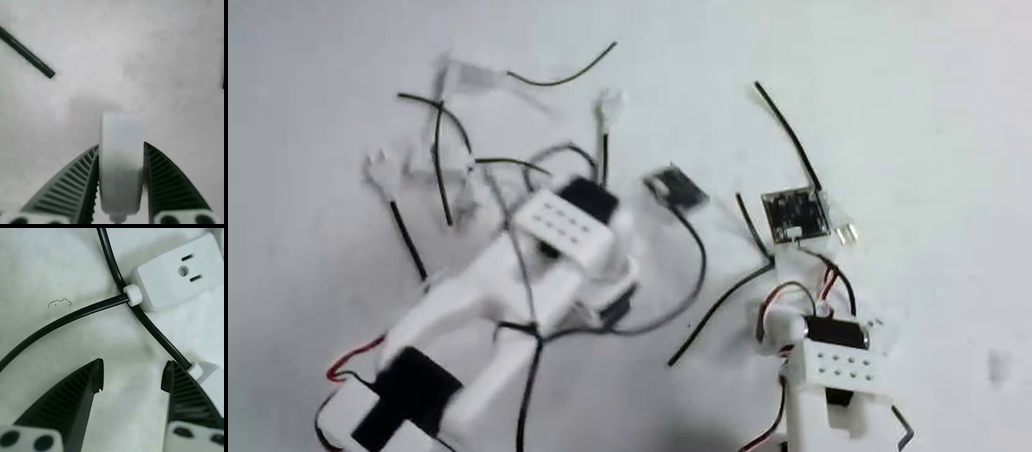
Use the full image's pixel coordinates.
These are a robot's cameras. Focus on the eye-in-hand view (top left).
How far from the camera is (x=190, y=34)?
0.11 metres

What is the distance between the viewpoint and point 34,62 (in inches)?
4.54

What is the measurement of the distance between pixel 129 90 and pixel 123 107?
0.01m

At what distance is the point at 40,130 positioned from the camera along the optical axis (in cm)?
15.0

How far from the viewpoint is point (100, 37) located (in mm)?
112

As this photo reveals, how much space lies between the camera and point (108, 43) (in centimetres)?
11.3

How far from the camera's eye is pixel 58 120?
0.14 metres

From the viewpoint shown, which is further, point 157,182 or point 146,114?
point 146,114

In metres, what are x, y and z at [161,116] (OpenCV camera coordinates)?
(0.033, 0.003, 0.140)

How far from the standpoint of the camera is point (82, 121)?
5.65 inches

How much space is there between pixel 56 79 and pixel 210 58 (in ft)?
0.29

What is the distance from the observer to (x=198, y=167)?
168 mm

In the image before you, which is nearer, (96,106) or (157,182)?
(157,182)

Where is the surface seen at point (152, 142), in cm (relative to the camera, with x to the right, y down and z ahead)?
(3.0, 2.2, 15.4)

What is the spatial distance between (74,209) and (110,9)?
92mm

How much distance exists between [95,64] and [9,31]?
1.84 inches

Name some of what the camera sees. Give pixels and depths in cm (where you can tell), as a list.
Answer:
- white table [128,56]: 11.7 cm
- white block [121,162]
